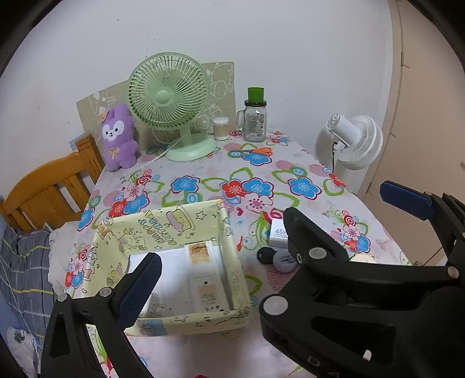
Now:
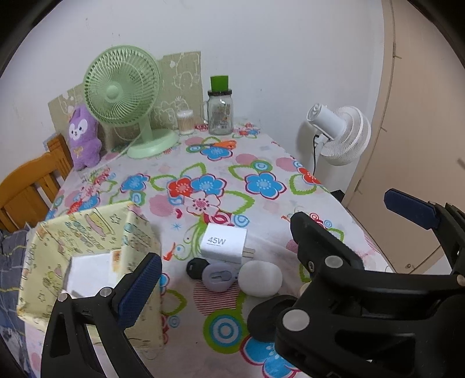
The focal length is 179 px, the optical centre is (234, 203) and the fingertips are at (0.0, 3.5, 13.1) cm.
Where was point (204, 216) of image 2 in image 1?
[263, 213]
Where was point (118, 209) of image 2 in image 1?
[206, 206]
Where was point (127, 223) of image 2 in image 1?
[224, 217]
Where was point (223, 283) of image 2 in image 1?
[290, 264]
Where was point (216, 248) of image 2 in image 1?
[282, 238]
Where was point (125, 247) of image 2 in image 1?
[230, 236]
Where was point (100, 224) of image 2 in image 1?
[182, 220]
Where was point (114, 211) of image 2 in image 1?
[201, 208]
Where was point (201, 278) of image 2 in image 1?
[272, 262]
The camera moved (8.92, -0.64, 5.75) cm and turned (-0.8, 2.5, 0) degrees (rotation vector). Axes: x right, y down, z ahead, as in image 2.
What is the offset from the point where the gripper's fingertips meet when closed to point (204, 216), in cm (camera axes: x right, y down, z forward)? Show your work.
Match in image 1: (263, 213)
Lens distortion: small
With the camera's turn undone = (263, 213) rotated by (0.8, -2.5, 0) degrees = (255, 210)
Disparity in x = 255 − 204 = 51 px
Pixels from centre = 255 − 234 = 21 px
Depth = (focal length × move right − pixels from centre × move ahead) ÷ disparity = (179 × 8.92 − 21 × 5.75) ÷ 51 = (1596.68 − 120.75) ÷ 51 = 1475.93 ÷ 51 = 28.9 cm
Right of the camera = (x − centre x) × depth ÷ focal length = (204 − 234) × 28.9 ÷ 179 = -4.8 cm
Down from the camera = (y − centre y) × depth ÷ focal length = (216 − 203) × 28.9 ÷ 179 = 2.1 cm
From the fingertips = (right, down, depth) − fingertips = (-4.8, 2.1, 28.9) − (0.0, 3.5, 13.1) = (-4.8, -1.4, 15.8) cm
Between the fingers? no
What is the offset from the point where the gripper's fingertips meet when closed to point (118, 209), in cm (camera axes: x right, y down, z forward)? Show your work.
Match in image 1: (206, 206)
Lens distortion: too large to triangulate
Estimated depth ≈ 17.7 cm
Right of the camera ≈ -13.6 cm
Down from the camera ≈ 0.7 cm
From the fingertips = (right, down, depth) − fingertips = (-13.6, 0.7, 17.7) − (0.0, 3.5, 13.1) = (-13.6, -2.8, 4.6) cm
Between the fingers? no
